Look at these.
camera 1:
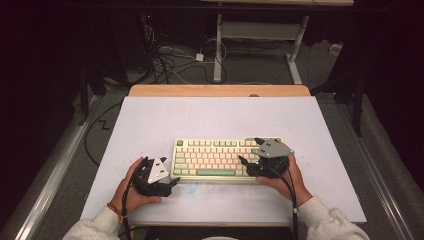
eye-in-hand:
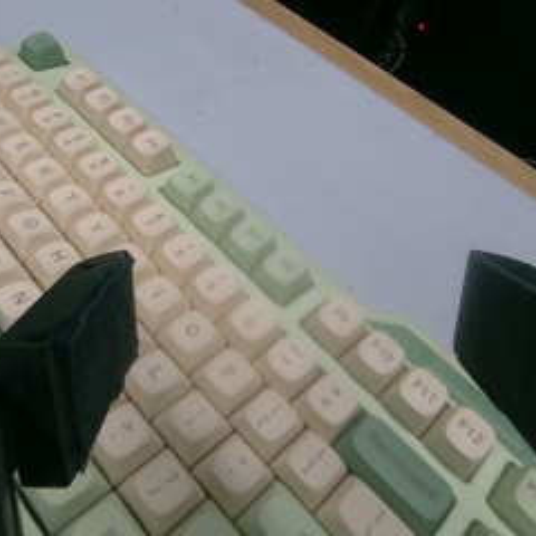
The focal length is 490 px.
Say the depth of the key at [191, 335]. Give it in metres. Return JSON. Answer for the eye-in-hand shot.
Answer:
{"answer_m": 0.163}
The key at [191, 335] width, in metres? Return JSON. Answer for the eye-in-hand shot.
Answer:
{"answer_m": 0.016}
